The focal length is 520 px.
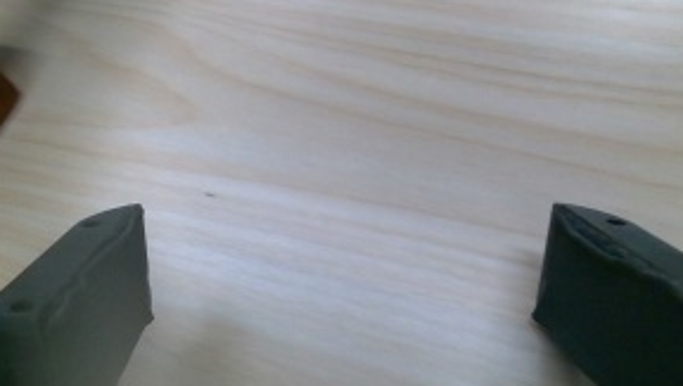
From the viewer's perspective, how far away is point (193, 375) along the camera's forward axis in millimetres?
107

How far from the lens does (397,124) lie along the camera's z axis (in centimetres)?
13.0

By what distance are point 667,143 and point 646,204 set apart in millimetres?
17

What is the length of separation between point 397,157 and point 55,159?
0.091m

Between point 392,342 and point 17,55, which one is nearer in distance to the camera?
point 392,342

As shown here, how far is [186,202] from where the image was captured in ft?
0.411

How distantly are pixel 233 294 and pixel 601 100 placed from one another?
98mm

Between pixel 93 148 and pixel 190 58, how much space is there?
0.038 meters

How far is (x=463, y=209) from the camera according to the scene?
119mm

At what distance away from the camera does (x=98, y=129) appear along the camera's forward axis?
137 millimetres

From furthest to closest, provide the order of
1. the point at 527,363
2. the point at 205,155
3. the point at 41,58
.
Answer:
the point at 41,58, the point at 205,155, the point at 527,363

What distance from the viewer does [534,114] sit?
0.421ft

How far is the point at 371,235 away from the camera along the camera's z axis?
118 mm

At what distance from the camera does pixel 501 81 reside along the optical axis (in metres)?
0.134

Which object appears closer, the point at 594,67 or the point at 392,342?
the point at 392,342

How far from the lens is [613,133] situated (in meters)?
0.125

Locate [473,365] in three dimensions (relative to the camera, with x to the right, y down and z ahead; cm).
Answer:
(2.6, 3.4, 10.4)

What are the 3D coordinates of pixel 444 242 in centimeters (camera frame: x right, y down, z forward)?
(2.2, 1.1, 11.6)

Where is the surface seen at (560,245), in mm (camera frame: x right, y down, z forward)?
(34, 8, 84)

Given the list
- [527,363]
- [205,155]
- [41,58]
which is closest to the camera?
[527,363]

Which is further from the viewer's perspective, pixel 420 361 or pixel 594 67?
pixel 594 67

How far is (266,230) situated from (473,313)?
49mm

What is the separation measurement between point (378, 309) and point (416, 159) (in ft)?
0.123
